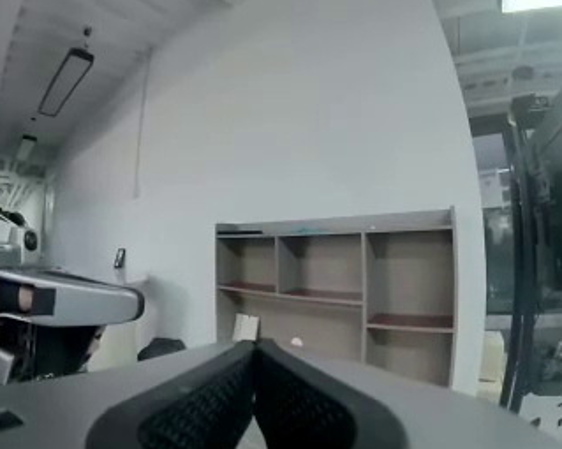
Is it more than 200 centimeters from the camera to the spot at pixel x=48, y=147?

yes

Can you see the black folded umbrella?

no

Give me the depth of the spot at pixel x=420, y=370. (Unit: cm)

about 78 centimeters

